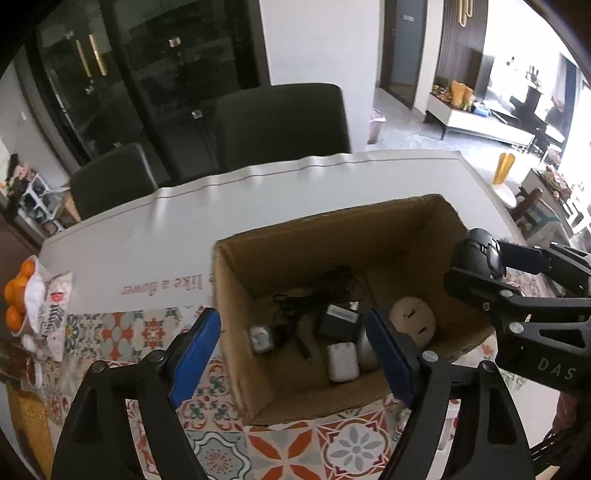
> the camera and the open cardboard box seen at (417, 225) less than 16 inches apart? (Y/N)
Y
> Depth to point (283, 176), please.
17.9 inches
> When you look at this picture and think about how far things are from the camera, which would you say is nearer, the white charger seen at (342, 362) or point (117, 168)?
the white charger seen at (342, 362)
